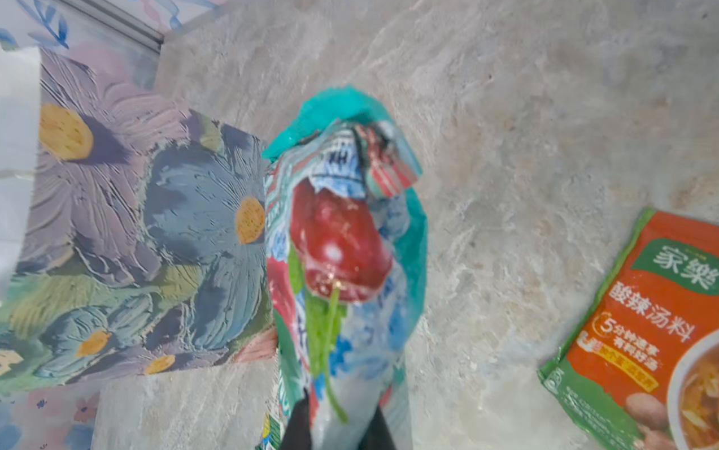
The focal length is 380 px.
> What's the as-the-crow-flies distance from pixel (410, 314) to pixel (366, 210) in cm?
2.2 centimeters
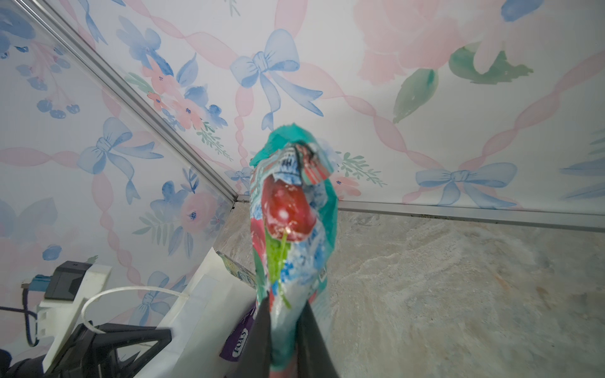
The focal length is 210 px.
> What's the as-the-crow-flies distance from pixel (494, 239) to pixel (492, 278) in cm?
6.9 centimeters
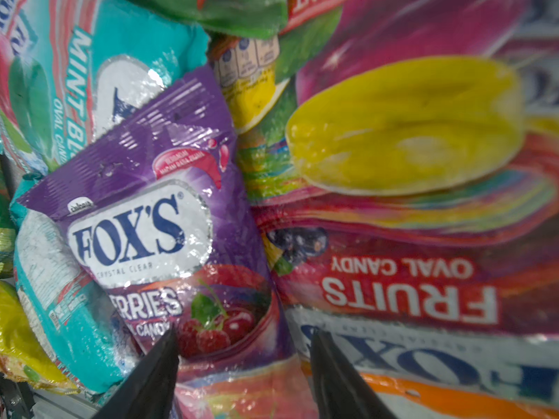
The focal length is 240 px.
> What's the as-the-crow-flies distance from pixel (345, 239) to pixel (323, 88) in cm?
4.4 centimeters
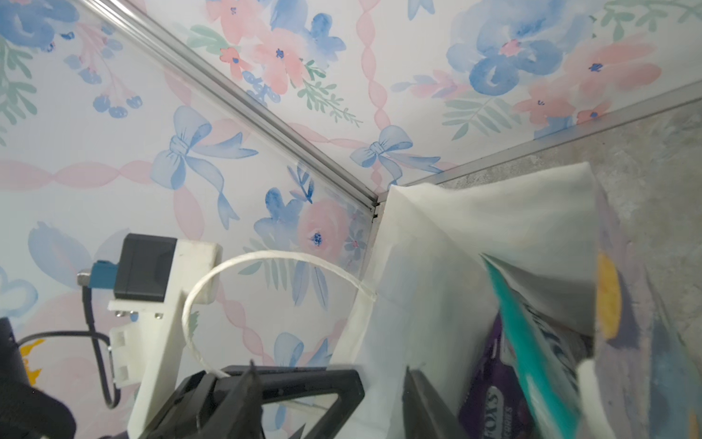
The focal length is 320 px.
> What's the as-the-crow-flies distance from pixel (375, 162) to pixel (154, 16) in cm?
44.5 centimeters
